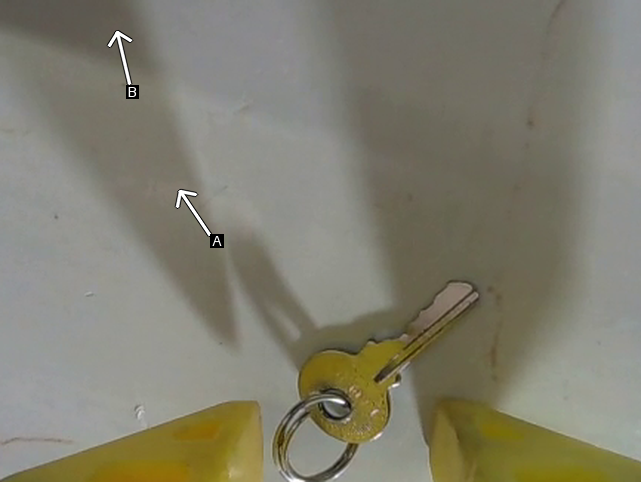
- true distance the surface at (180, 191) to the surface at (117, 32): 0.024 metres
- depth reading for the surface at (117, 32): 0.082 metres
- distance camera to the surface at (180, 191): 0.089 metres
